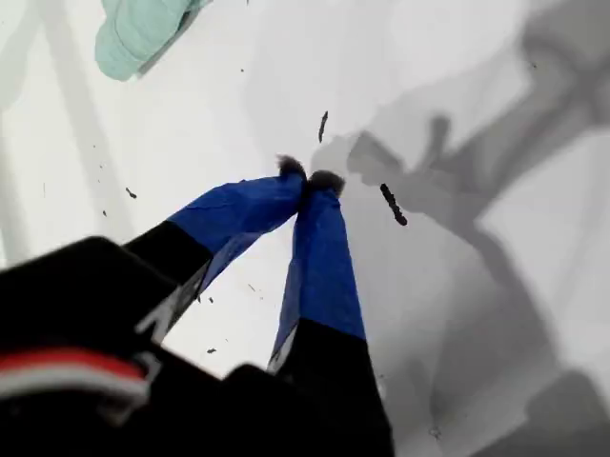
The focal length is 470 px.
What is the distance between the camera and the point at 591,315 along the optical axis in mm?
129

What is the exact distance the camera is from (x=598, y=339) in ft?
0.424

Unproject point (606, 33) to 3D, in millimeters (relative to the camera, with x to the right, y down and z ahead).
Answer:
(71, -45, 109)

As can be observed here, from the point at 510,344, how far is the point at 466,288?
20 mm

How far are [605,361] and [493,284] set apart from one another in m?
0.035

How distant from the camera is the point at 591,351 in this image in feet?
0.430

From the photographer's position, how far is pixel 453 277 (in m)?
0.149

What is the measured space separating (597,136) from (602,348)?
5.8cm

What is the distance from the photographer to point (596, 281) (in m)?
0.126

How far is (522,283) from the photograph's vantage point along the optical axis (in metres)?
0.135

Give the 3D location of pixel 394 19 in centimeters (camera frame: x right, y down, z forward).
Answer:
(2.7, -6.1, 13.6)

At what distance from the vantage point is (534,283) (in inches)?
5.25

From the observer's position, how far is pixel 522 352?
14.0 cm

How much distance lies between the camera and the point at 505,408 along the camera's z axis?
14.8 centimetres

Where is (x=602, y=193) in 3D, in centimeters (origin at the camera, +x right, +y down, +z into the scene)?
(7.6, -0.9, 12.0)
